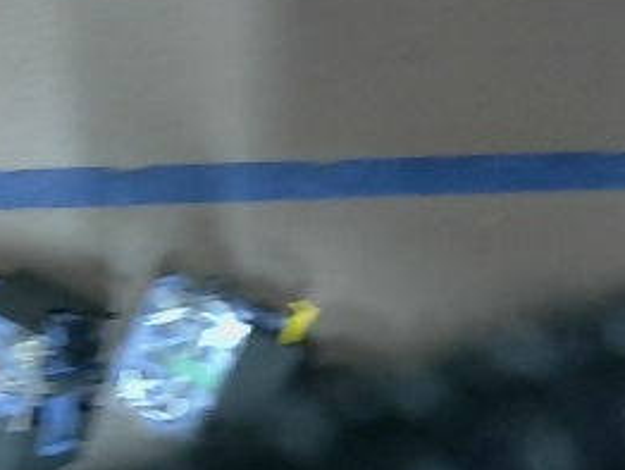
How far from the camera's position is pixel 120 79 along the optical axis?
275 mm

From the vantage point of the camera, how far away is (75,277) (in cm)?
28.2

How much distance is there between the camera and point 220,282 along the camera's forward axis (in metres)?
0.284

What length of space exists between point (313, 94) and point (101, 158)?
2.18 inches

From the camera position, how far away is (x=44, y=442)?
0.263 m

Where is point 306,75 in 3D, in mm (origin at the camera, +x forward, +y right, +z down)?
(276, -1, -40)

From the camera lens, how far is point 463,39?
0.276 metres

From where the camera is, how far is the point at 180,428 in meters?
0.262

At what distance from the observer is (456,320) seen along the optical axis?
28.8 cm

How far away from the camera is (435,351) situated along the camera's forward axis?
29.0 cm

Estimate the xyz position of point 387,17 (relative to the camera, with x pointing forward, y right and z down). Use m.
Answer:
(0.275, 0.019, -0.053)

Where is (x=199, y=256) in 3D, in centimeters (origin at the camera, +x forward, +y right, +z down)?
(28.3, -2.9, 0.6)

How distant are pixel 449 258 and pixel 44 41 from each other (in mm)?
115

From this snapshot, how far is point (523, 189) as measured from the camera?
0.283 meters

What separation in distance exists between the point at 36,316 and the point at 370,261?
8.4cm

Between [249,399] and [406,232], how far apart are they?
61 mm

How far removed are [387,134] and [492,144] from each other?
0.088 ft
